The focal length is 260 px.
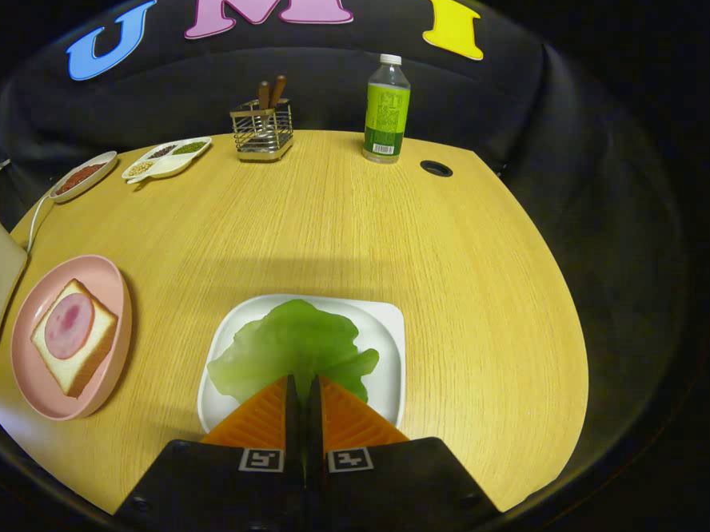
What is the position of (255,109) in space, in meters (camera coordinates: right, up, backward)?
(-0.145, 0.298, -0.331)

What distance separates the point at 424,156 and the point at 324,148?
0.181 m

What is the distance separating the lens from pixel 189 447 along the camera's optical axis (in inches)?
2.02

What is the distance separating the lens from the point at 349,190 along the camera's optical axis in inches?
12.96

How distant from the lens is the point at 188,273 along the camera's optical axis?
218 mm

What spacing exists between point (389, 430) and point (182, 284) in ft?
0.734

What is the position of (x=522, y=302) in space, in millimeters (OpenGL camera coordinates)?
(184, -41, -239)

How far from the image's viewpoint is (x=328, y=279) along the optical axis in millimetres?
233

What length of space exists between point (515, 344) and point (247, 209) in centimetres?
33.6

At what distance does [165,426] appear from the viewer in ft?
0.394

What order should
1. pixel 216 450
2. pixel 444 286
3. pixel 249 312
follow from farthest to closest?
1. pixel 444 286
2. pixel 249 312
3. pixel 216 450

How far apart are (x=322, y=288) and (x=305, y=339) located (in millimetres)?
76

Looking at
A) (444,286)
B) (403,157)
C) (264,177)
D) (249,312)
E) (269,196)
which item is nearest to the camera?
(249,312)

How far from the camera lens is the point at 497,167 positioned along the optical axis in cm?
68.8

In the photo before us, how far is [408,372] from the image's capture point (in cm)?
18.2

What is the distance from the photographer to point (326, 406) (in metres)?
0.107

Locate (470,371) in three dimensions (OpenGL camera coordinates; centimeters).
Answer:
(10.0, -9.6, -18.6)

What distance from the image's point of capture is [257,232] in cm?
26.3

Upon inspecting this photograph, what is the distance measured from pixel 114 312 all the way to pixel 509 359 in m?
0.367

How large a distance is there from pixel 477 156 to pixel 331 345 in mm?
545

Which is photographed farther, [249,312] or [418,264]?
[418,264]

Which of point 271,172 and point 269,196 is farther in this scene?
point 271,172

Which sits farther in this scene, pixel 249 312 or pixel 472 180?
pixel 472 180
